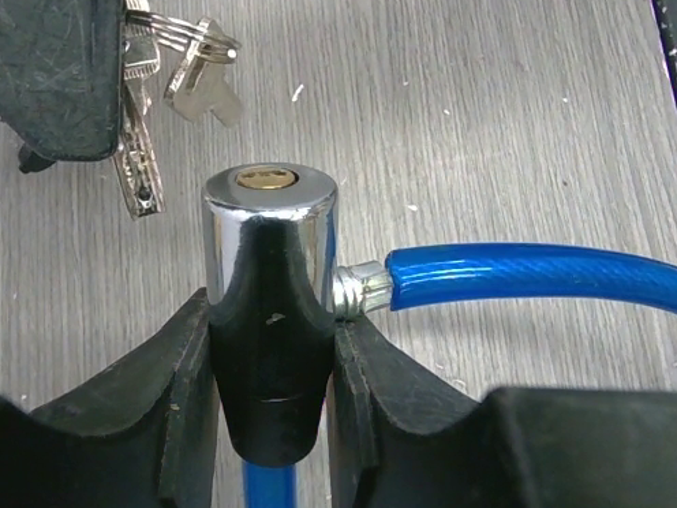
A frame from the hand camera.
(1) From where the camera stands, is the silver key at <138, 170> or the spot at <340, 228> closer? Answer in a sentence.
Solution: The silver key at <138, 170> is the nearer one.
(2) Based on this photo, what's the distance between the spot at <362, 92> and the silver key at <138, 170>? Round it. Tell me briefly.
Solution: Approximately 0.19 m.
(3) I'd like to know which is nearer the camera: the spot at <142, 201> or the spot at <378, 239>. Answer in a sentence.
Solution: It looks like the spot at <142, 201> is nearer.
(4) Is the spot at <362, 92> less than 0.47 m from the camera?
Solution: Yes
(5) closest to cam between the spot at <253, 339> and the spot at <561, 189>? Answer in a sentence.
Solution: The spot at <253, 339> sits closer.
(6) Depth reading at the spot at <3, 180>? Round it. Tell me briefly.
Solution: Somewhere near 0.26 m.
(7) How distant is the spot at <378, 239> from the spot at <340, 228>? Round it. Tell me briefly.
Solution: 0.02 m or so.
